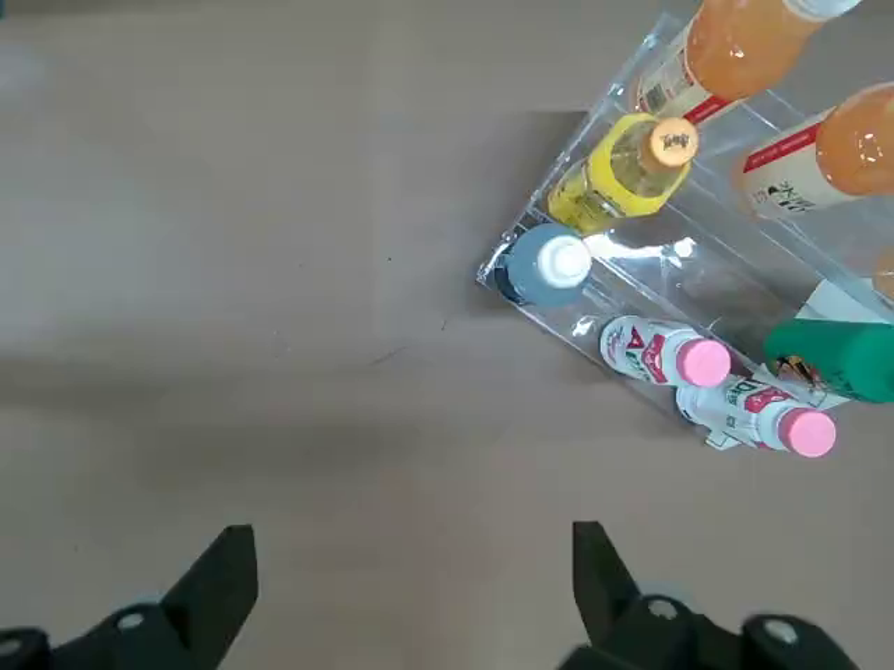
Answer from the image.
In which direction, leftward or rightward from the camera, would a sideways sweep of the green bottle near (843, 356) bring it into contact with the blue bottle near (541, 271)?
leftward
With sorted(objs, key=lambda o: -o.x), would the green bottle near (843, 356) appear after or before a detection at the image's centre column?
before
